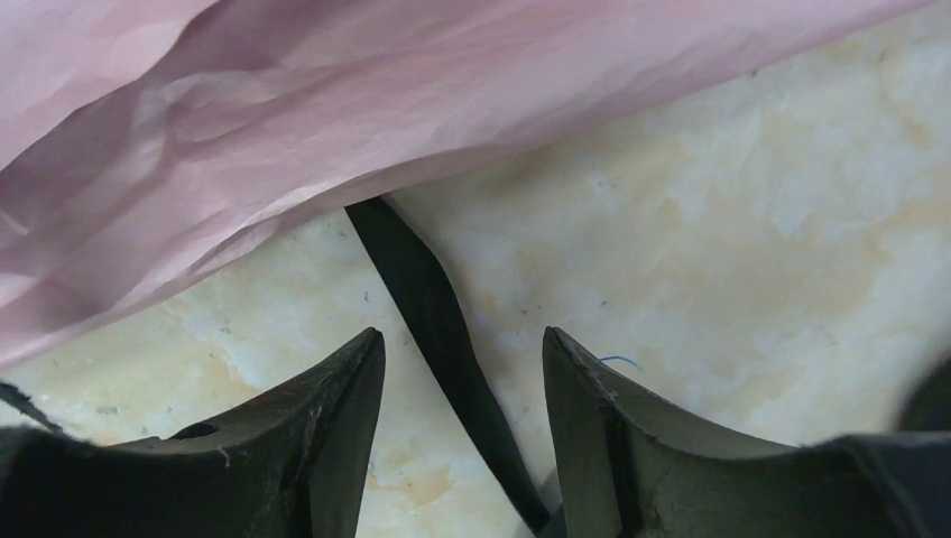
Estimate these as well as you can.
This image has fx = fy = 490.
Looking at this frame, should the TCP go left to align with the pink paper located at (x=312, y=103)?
Yes.
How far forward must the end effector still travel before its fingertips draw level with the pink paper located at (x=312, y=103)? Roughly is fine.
2 cm.
